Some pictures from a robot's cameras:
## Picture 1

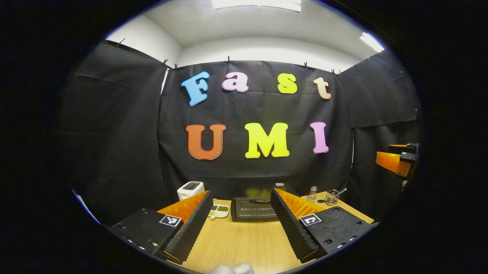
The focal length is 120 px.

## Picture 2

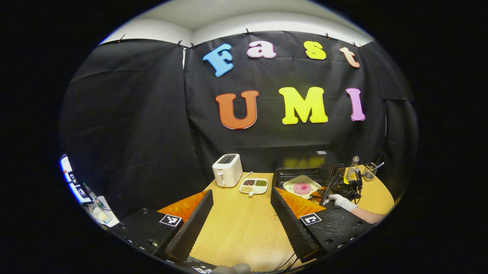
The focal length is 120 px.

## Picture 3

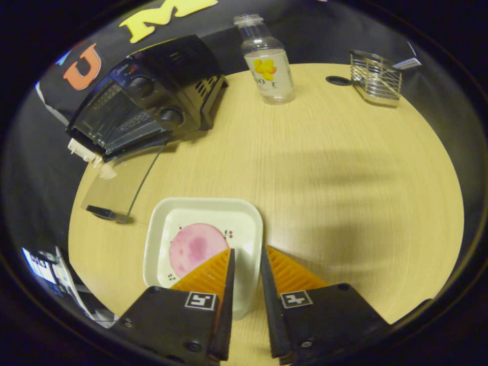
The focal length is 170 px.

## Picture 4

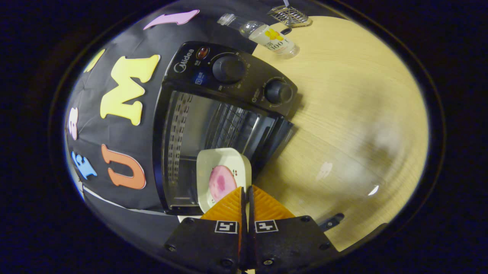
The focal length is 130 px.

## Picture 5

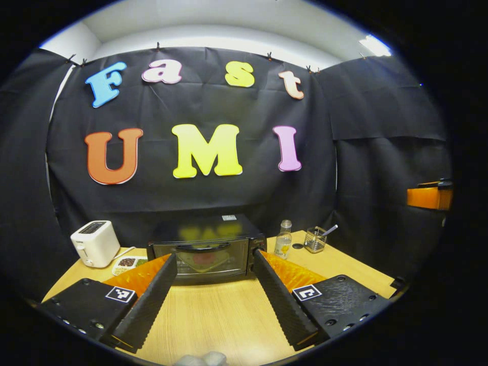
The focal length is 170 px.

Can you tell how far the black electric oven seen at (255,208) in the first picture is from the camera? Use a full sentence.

Measured from the camera, the black electric oven seen at (255,208) in the first picture is 0.469 metres away.

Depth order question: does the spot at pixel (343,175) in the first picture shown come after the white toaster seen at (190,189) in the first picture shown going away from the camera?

Yep

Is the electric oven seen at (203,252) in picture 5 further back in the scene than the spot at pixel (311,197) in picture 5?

Nope

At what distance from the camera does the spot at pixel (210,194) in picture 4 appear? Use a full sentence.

The picture puts the spot at pixel (210,194) in picture 4 at a depth of 0.206 metres.

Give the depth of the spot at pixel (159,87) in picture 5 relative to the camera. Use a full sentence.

The spot at pixel (159,87) in picture 5 sits 0.614 metres from the camera.

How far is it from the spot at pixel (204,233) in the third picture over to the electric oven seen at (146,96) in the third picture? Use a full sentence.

The estimated distance from the electric oven seen at (146,96) in the third picture to the spot at pixel (204,233) in the third picture is 0.205 metres.

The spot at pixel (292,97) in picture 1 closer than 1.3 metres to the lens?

Yep

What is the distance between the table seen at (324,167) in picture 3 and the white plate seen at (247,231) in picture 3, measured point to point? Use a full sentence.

The estimated distance from the white plate seen at (247,231) in picture 3 to the table seen at (324,167) in picture 3 is 0.109 metres.

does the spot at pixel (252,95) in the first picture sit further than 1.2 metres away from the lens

Nope

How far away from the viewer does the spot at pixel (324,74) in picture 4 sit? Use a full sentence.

The distance from the camera to the spot at pixel (324,74) in picture 4 is 0.148 metres.

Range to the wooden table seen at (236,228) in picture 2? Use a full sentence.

The wooden table seen at (236,228) in picture 2 is at a depth of 0.331 metres.

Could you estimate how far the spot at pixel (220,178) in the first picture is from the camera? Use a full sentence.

Seen from the camera, the spot at pixel (220,178) in the first picture lies at a depth of 0.792 metres.

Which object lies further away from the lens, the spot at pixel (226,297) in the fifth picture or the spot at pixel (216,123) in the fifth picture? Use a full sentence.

Seen from the camera, of the spot at pixel (226,297) in the fifth picture and the spot at pixel (216,123) in the fifth picture the further one is the spot at pixel (216,123) in the fifth picture.

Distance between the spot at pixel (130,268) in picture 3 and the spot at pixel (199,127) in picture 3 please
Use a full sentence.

The distance from the spot at pixel (130,268) in picture 3 to the spot at pixel (199,127) in picture 3 is 0.275 metres.

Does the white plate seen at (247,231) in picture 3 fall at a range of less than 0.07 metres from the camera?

Nope

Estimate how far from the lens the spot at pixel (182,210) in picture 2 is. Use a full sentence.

Judging by eye, the spot at pixel (182,210) in picture 2 is 0.086 metres from the camera.

